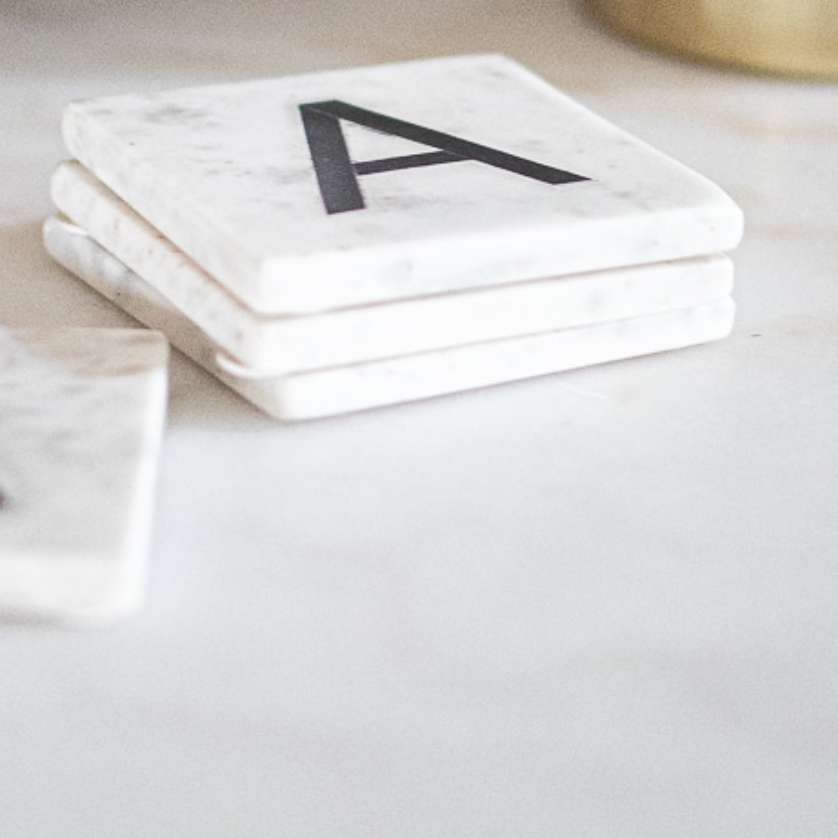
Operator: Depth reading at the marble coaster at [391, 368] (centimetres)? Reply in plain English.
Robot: 68.1 centimetres, roughly.
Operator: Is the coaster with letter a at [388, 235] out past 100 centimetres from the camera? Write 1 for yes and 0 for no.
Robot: 0
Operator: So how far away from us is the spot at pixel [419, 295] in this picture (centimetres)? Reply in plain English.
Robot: Its depth is about 68.0 centimetres.
